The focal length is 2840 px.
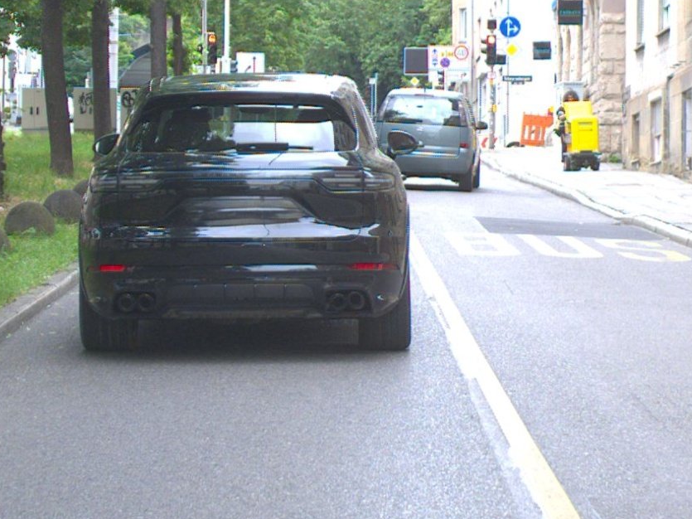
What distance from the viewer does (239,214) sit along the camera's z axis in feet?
52.0

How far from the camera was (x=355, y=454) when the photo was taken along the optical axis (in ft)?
41.5

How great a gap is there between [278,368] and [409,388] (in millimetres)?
1112

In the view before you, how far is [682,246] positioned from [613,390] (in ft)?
45.6

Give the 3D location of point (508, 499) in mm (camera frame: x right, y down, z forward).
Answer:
(643, 942, 11245)

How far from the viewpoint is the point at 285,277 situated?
15738 millimetres

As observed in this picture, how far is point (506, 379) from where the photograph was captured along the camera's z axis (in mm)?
15732

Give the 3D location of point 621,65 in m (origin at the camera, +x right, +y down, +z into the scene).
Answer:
(6.27, -4.40, 64.72)

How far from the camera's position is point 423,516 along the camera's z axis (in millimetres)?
10968

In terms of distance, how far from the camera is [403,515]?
35.7 feet

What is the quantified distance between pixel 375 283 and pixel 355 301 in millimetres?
481

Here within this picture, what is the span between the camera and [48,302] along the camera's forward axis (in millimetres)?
19867

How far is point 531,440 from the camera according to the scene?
13.1 m

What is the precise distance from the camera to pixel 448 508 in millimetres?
11004

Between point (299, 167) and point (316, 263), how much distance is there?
0.54 meters

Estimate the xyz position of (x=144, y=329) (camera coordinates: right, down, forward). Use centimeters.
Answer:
(-115, 40, 1628)
